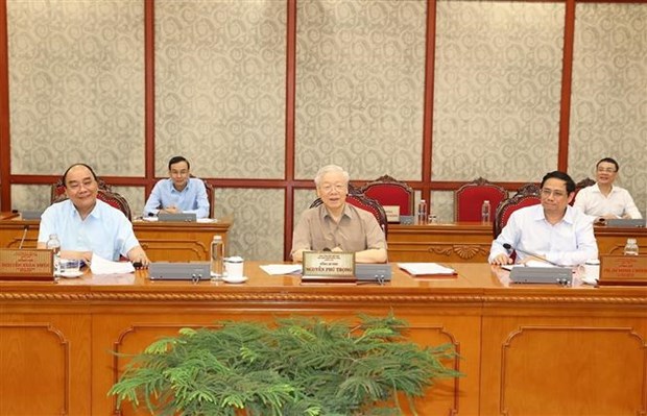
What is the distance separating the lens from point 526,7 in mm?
7180

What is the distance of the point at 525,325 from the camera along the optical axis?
267 centimetres

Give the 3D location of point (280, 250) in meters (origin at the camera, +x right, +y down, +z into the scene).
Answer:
(-0.44, 0.43, 7.30)

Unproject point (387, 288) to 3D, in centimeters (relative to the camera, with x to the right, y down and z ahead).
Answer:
(24, 30, 266)

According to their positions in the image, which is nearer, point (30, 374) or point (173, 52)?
point (30, 374)

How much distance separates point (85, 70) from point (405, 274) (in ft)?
16.7

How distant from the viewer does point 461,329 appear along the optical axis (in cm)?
266

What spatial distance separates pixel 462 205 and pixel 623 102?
7.05 ft

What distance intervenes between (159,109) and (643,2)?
4913 millimetres

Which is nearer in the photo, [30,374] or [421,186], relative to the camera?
[30,374]

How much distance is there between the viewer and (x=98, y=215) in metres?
3.54

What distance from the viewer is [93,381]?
255 centimetres

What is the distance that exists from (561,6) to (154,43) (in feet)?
13.2

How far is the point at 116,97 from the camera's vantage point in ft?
23.1

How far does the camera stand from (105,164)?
7117 millimetres

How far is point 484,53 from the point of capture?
720 centimetres

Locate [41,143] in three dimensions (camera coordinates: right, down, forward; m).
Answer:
(-2.76, -0.63, 7.07)

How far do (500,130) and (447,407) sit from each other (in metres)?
5.08

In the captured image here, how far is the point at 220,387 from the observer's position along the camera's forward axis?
1.76 metres

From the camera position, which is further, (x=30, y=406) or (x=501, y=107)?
(x=501, y=107)

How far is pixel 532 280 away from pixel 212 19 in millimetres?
5090
